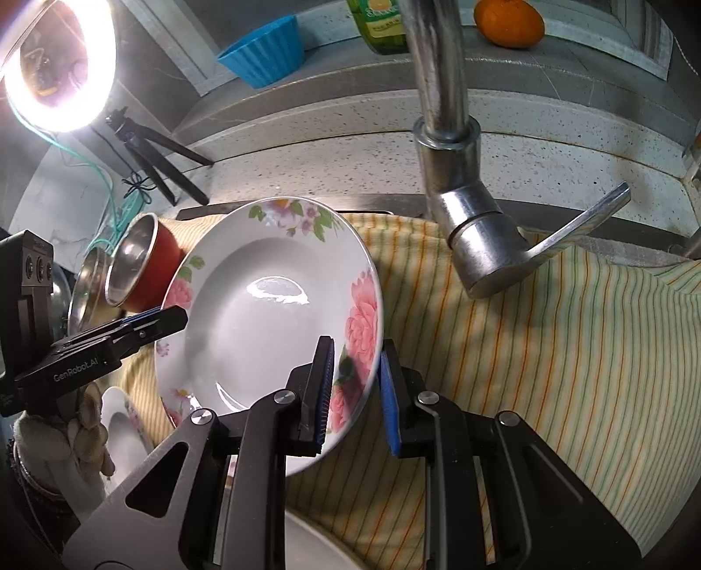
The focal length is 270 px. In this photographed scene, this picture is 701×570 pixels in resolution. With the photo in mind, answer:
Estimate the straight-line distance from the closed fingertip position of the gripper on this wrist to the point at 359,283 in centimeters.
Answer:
3.3

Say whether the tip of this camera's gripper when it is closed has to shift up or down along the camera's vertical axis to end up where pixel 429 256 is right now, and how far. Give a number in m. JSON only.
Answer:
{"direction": "up", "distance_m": 0.049}

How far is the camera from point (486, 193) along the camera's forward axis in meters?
0.127

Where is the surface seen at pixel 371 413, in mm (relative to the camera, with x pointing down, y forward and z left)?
(77, 140, -11)

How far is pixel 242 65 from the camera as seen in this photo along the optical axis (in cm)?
22.4

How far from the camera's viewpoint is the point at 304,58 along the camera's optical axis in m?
0.258

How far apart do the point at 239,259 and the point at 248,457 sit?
0.525ft

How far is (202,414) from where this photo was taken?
66 mm

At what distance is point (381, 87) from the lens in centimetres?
22.5

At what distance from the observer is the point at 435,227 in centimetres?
16.5

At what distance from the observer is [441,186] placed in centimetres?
13.6

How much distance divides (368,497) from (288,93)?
377 millimetres

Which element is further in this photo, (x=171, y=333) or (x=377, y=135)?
(x=377, y=135)

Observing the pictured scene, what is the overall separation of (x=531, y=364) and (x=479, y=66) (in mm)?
247

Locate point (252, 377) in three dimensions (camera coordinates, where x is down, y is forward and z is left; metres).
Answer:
(0.065, 0.158, 0.064)

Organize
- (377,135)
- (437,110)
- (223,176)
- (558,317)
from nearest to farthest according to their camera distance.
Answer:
1. (437,110)
2. (558,317)
3. (377,135)
4. (223,176)

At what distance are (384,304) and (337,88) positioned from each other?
234 mm

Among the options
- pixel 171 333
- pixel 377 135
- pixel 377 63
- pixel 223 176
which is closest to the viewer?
pixel 171 333

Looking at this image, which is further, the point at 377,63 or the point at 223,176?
the point at 223,176

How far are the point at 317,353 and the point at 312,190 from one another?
0.688ft

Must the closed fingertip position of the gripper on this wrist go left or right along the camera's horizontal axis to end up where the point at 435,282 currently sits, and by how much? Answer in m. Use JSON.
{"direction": "right", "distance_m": 0.049}

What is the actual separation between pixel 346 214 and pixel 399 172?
85 millimetres

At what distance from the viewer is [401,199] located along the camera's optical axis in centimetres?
22.8

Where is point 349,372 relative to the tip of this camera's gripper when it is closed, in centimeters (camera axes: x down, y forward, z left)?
(0.7, -1.0, 0.2)

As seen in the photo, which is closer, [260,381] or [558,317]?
[558,317]

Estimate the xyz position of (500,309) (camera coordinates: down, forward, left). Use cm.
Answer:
(1.8, 13.6, -8.4)

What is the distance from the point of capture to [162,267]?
0.704 ft
